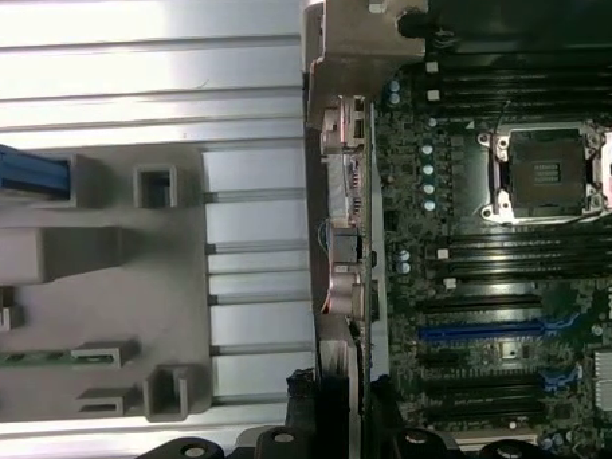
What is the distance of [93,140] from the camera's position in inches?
16.28

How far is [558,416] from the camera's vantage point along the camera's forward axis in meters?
0.394

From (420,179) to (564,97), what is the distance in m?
0.125

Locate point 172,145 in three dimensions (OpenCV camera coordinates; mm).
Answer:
(-103, -65, 410)

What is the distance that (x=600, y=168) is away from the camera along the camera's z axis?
1.267 ft

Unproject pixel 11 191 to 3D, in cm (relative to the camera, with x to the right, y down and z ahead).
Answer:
(-17.0, -2.2, 30.7)

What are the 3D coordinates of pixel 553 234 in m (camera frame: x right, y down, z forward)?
(0.187, 0.004, 0.393)

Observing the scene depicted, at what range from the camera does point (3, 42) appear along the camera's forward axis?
0.413 m

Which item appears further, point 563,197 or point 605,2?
point 563,197

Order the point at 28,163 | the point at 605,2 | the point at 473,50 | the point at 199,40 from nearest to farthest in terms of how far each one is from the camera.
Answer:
1. the point at 605,2
2. the point at 28,163
3. the point at 473,50
4. the point at 199,40

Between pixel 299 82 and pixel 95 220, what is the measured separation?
19.0 cm

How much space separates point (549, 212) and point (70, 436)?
1.339 ft

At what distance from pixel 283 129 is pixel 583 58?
232mm

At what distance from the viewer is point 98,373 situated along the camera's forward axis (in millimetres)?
404

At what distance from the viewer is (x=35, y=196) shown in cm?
34.3

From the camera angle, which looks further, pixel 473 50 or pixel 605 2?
pixel 473 50

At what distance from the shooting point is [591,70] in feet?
1.281

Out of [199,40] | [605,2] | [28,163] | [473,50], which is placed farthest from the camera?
[199,40]

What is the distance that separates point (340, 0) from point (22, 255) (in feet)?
0.714

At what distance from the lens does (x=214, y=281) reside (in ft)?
1.361

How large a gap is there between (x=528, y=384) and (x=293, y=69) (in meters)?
0.301

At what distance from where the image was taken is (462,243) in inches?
15.49
